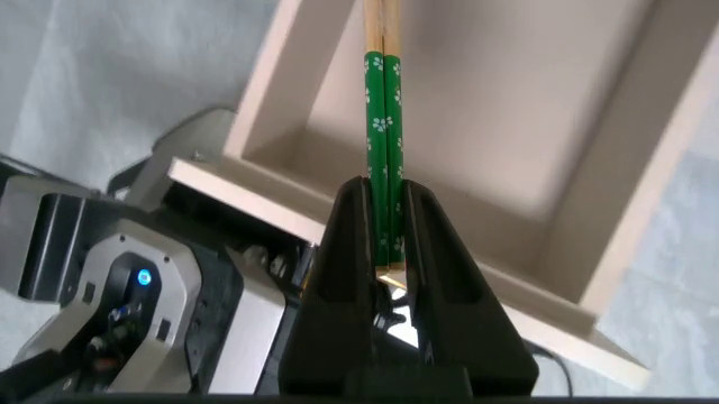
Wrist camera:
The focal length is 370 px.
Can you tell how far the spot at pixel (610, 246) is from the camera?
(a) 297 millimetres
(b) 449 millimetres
a

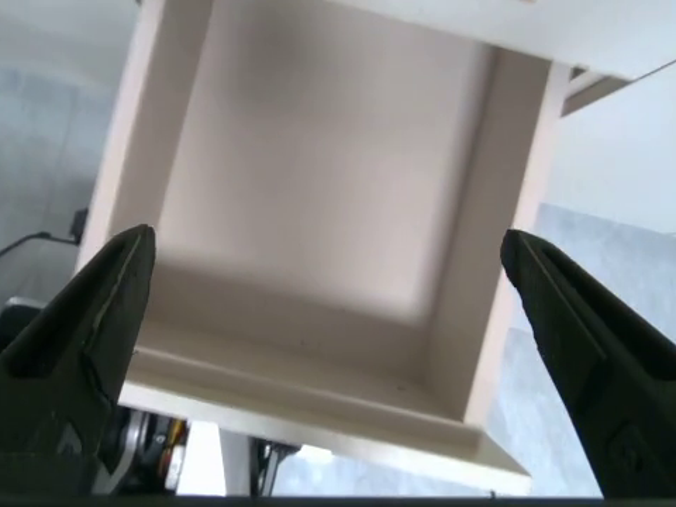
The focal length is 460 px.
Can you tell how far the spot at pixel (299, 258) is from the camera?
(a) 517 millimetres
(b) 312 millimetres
a

